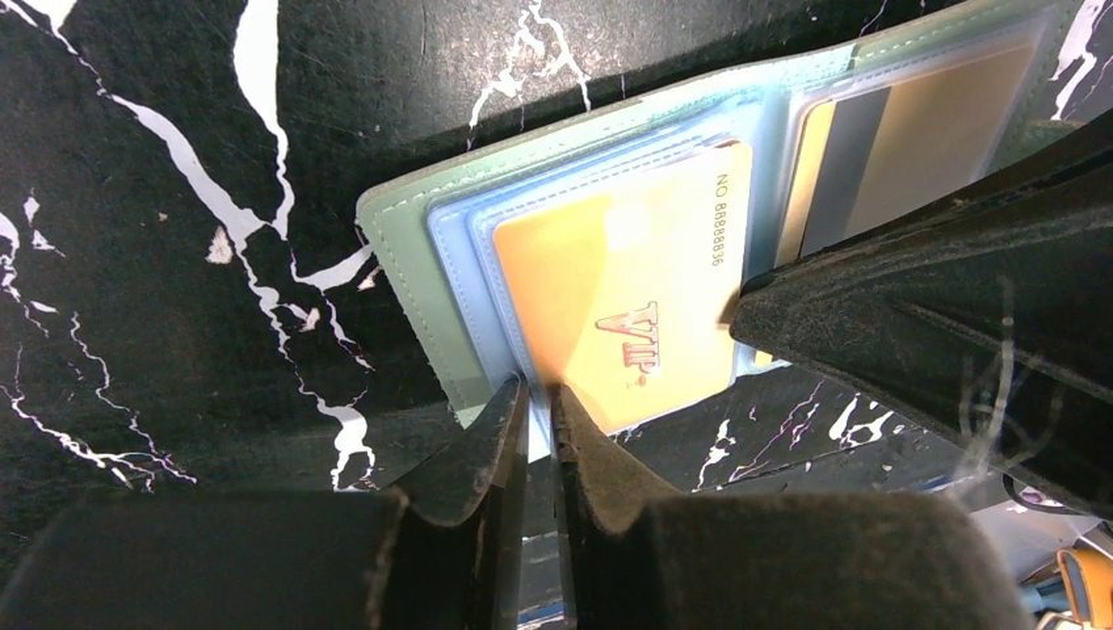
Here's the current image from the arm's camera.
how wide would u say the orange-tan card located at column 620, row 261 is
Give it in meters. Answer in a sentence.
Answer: Width-wise, the orange-tan card located at column 620, row 261 comes in at 0.057 m.
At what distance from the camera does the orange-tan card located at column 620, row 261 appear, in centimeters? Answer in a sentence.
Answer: The camera is separated from the orange-tan card located at column 620, row 261 by 13.1 cm.
